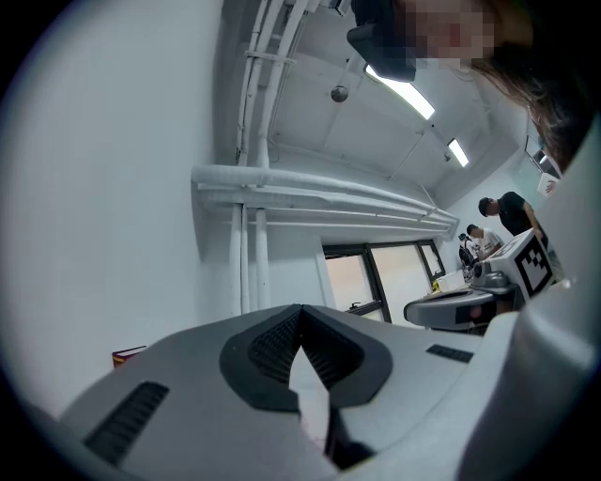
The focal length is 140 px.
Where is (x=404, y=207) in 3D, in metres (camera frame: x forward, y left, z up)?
(1.809, -1.541, 0.450)

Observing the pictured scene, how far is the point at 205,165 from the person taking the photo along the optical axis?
801mm

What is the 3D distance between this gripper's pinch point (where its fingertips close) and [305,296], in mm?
1180

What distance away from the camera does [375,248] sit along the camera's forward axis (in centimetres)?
213.3

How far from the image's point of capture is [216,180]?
2.782ft

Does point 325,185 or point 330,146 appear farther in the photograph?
point 330,146

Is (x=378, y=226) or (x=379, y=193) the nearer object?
(x=379, y=193)

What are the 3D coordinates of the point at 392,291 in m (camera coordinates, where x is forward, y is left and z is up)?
(1.842, -1.378, -0.824)

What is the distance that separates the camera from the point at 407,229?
2.211 m

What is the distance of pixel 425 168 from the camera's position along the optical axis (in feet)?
8.154

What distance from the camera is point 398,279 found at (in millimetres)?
1995

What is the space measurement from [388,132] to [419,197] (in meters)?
1.952

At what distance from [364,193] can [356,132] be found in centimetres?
138.4

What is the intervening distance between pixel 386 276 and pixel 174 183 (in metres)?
2.573

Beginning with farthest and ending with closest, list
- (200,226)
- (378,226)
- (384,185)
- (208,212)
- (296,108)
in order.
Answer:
(384,185) > (378,226) > (296,108) > (208,212) > (200,226)

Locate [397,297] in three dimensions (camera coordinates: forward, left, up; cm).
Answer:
(182.7, -148.8, -92.4)

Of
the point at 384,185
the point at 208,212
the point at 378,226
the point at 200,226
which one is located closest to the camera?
the point at 200,226

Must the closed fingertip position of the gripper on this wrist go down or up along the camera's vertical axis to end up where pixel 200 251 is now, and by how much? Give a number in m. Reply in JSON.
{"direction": "down", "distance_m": 0.061}

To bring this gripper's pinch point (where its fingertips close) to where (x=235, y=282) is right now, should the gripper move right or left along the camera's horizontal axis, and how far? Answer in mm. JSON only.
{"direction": "left", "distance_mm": 442}

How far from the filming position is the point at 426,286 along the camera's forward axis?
84.41 inches

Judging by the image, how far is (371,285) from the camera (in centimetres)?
180.6

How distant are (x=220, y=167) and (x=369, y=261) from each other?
80.43 inches

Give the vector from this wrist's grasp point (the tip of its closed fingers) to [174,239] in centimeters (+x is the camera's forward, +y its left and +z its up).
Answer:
(49.5, 68.1, 4.4)

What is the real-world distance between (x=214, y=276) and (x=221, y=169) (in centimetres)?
83.1

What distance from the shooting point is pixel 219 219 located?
1.251 m

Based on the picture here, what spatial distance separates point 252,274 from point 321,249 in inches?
28.85

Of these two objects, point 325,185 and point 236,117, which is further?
point 236,117
